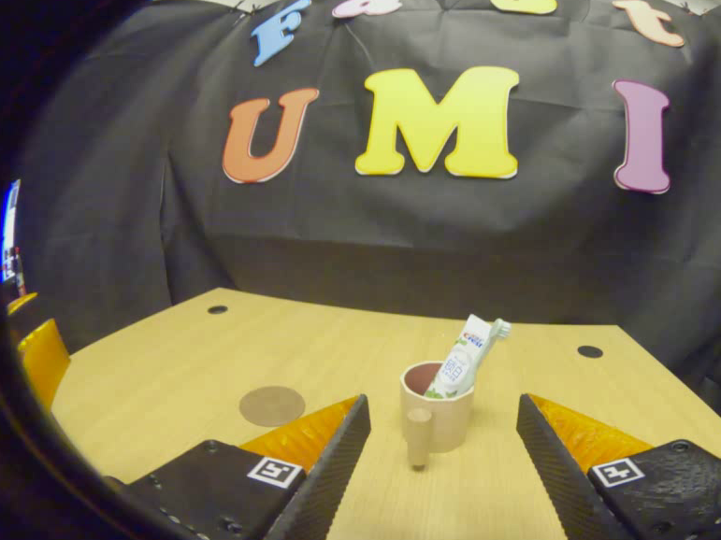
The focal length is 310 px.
<question>How do the point at <237, 417> and the point at <644, 338> compare, which is closer to the camera?</question>
<answer>point at <237, 417></answer>
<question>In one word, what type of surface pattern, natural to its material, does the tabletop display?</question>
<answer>Woodgrain</answer>
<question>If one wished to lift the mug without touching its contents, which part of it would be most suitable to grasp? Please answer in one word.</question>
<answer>Handle</answer>
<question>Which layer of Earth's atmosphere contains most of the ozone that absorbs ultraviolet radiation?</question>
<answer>The stratosphere contains most of the ozone that absorbs ultraviolet radiation.</answer>
<question>camera to the cup at <438, 412> distance pls
Use m. Number only.</question>
<answer>0.245</answer>
<question>Camera distance of the wooden desktop at <239, 346>? Use m. Number only.</question>
<answer>0.546</answer>
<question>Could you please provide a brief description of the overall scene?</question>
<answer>A light wooden table stands before a black cloth backdrop decorated with large colourful letters. On the table is a beige cup holding a tube of toothpaste and a toothbrush. Two gripper fingers with orange inner parts and black-and-white markers extend into view from the bottom.</answer>
